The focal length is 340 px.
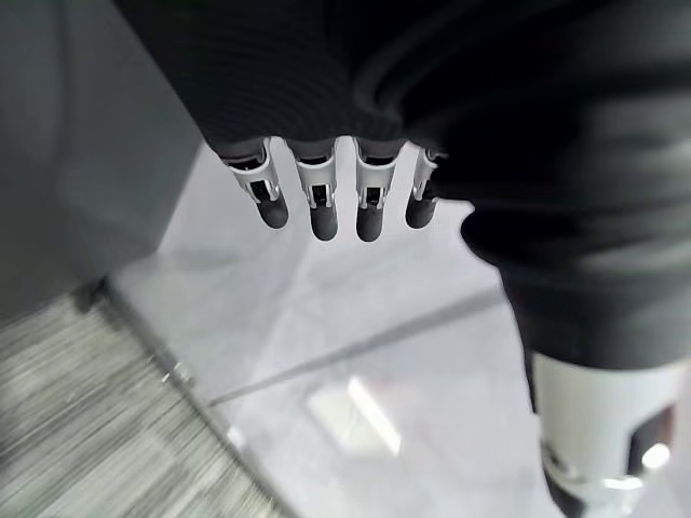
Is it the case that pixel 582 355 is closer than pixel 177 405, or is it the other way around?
pixel 582 355

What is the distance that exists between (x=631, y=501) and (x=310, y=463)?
0.482 m

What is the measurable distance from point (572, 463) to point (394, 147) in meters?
0.097

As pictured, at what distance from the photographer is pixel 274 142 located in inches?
11.10

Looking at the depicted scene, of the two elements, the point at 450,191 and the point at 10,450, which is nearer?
the point at 450,191

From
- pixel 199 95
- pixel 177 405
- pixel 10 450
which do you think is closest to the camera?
pixel 199 95

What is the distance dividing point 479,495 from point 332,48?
15.46 inches

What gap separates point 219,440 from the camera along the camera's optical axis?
0.641 m

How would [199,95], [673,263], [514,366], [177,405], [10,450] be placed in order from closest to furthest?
1. [673,263]
2. [199,95]
3. [514,366]
4. [10,450]
5. [177,405]

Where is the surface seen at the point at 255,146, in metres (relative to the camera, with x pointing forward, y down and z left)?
(0.107, -0.042, 0.031)

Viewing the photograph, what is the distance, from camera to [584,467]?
0.279ft

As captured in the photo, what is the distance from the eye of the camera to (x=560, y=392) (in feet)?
0.251

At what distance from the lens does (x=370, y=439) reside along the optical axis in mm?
393

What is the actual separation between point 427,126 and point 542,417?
0.073 meters

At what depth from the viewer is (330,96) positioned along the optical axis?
70 mm

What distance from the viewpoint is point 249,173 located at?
0.126 meters

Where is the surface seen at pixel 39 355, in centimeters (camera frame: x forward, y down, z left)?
(53.3, 12.0, 49.4)

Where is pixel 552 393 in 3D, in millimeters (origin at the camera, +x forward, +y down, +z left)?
(79, 26, -46)

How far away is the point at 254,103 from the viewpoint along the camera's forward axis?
0.248ft

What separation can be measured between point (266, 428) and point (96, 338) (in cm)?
33.9

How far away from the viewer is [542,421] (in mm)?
85
